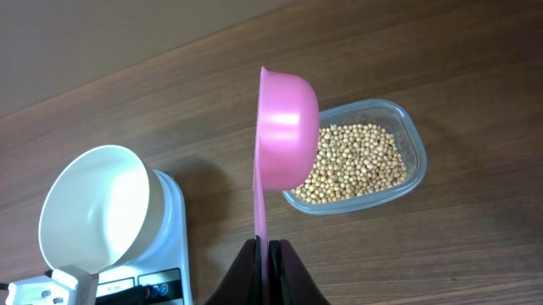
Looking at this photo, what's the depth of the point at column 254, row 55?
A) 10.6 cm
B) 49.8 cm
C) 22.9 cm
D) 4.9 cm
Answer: B) 49.8 cm
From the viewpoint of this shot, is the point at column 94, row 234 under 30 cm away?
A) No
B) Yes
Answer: A) No
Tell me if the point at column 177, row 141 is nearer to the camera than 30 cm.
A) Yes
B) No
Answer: B) No
